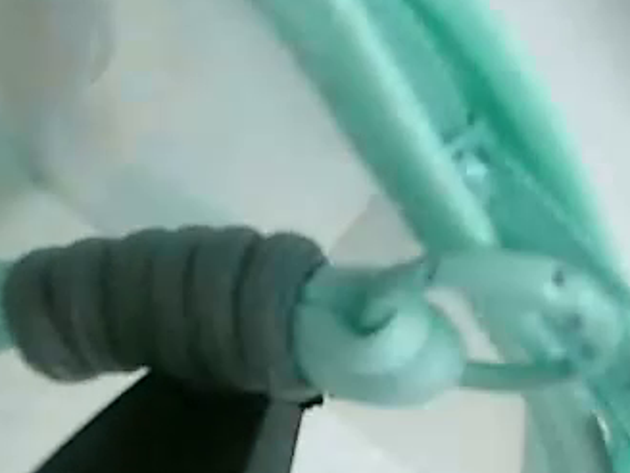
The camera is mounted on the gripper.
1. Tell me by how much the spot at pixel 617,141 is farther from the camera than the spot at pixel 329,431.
4.3 in
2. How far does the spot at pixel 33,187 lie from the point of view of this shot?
11.2 in
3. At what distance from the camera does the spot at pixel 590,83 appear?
16.3 in
